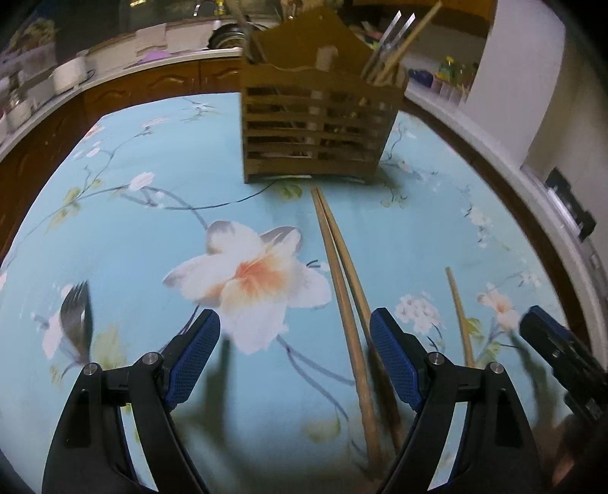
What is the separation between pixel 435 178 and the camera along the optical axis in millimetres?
286

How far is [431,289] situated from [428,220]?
0.090 meters

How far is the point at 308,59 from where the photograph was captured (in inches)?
6.88

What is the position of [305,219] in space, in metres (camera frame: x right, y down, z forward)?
(0.011, -0.025, 0.198)

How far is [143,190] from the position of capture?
0.200 m

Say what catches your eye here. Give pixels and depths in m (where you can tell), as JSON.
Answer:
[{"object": "pale-blue floral tablecloth", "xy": [125, 228], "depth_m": 0.169}, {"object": "blurred metal fork", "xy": [78, 315]}, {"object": "slatted wooden utensil holder", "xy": [319, 129], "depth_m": 0.190}]

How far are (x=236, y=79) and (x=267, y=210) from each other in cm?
111.3

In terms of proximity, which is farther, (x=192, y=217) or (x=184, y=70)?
(x=184, y=70)

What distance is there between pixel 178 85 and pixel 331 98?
1147 millimetres

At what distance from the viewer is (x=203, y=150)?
0.254 meters

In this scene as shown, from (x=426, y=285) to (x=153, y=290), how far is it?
211 millimetres

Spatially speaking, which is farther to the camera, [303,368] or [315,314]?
[315,314]

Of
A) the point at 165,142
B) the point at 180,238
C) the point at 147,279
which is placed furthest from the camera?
the point at 165,142

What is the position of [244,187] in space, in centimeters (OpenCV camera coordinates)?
(-4.6, -6.0, 21.6)

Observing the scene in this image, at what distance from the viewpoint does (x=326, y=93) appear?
0.161 meters

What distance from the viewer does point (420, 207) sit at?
0.767 ft

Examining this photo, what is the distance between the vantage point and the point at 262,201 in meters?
0.207

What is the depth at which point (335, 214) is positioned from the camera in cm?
20.7
